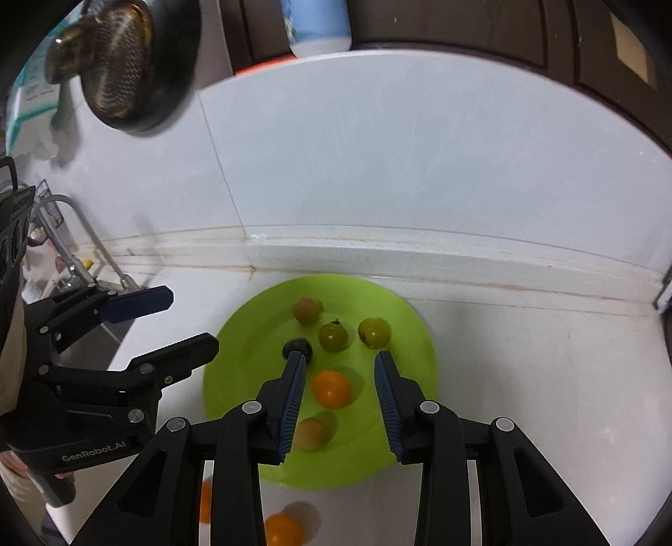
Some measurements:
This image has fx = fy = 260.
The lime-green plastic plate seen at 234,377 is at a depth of 0.22 m.
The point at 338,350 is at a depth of 0.24 m.
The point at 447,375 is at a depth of 0.21 m.
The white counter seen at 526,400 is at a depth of 0.18 m.
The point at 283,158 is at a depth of 0.23 m.
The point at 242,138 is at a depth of 0.22 m.
